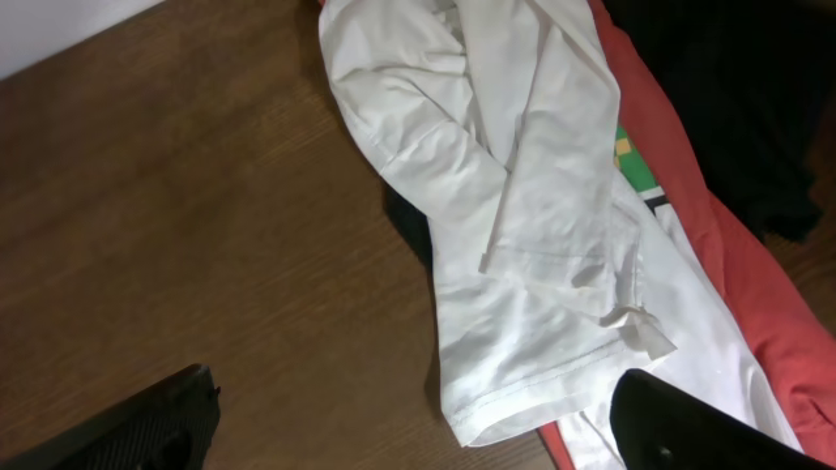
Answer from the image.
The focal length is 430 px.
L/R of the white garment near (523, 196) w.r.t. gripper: right
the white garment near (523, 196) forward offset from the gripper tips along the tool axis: 17.8 centimetres
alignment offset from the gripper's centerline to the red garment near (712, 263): 19.2 centimetres right / 5.9 centimetres down
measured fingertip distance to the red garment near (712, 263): 26.3 centimetres
